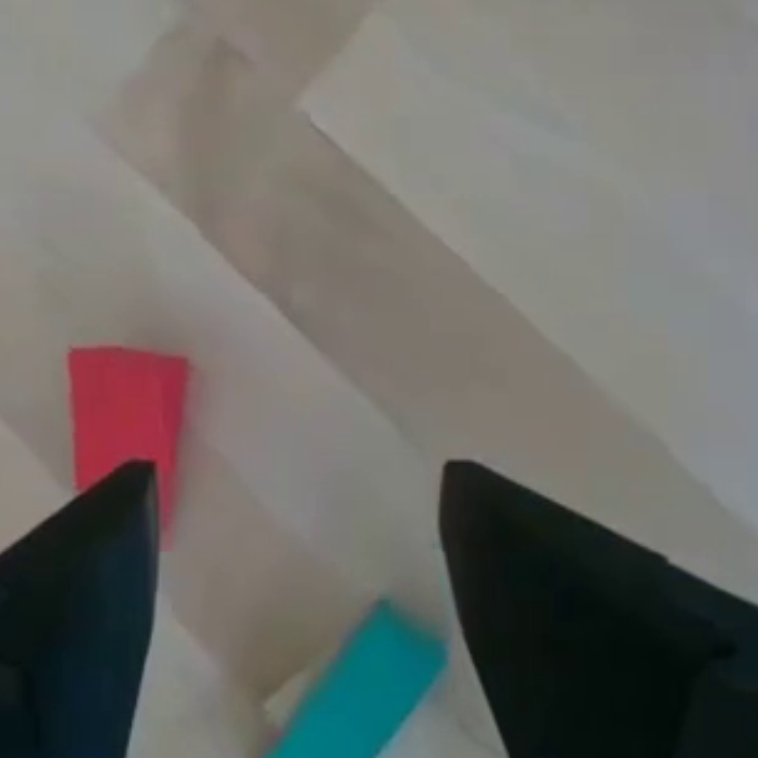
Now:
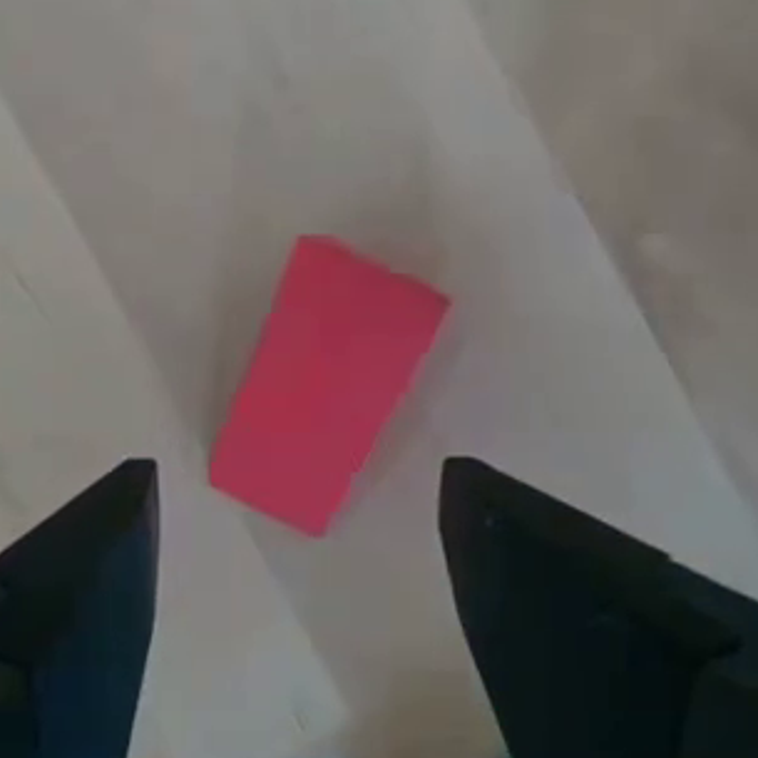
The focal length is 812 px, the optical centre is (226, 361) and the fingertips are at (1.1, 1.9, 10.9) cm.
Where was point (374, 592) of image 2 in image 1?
[212, 573]
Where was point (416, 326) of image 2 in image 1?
[172, 383]
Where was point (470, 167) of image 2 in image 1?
[178, 277]
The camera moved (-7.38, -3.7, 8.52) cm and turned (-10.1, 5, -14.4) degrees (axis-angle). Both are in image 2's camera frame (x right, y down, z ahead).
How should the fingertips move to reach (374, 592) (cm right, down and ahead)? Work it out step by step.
In image 1: (212, 573)
Lens distortion: small
With the camera's turn undone = (212, 573) rotated by (10.1, -5, 14.4) degrees = (109, 409)
Disparity in x = 109 - 374 = -265 px
Pixels from centre = 109 - 226 = -117 px
Depth = (focal length · move right - pixels from centre · move ahead) / disparity = (812 · (-7.38) - (-117) · 8.52) / (-265) = (-5992.56 - (-996.84)) / (-265) = -4995.72 / (-265) = 18.9 cm
Right of the camera = (x - centre x) · depth / focal length = (374 - 226) · 18.9 / 812 = 3.4 cm
Down from the camera = (y - centre y) · depth / focal length = (592 - 361) · 18.9 / 812 = 5.4 cm
Offset = (right, down, depth) - fingertips = (3.4, 5.4, 18.9) - (1.1, 1.9, 10.9) = (2.3, 3.5, 8.0) cm
Between the fingers? no
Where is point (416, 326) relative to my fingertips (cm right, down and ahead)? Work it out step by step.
In image 1: (172, 383)
Lens distortion: small
With the camera's turn undone = (172, 383) rotated by (10.1, -5, 14.4) degrees = (114, 216)
Disparity in x = 114 - 416 = -302 px
Pixels from centre = 114 - 226 = -112 px
Depth = (focal length · move right - pixels from centre · move ahead) / disparity = (812 · (-7.38) - (-112) · 8.52) / (-302) = (-5992.56 - (-954.24)) / (-302) = -5038.32 / (-302) = 16.7 cm
Right of the camera = (x - centre x) · depth / focal length = (416 - 226) · 16.7 / 812 = 3.9 cm
Down from the camera = (y - centre y) · depth / focal length = (326 - 361) · 16.7 / 812 = -0.7 cm
Offset = (right, down, depth) - fingertips = (3.9, -0.7, 16.7) - (1.1, 1.9, 10.9) = (2.8, -2.6, 5.8) cm
Between the fingers? no
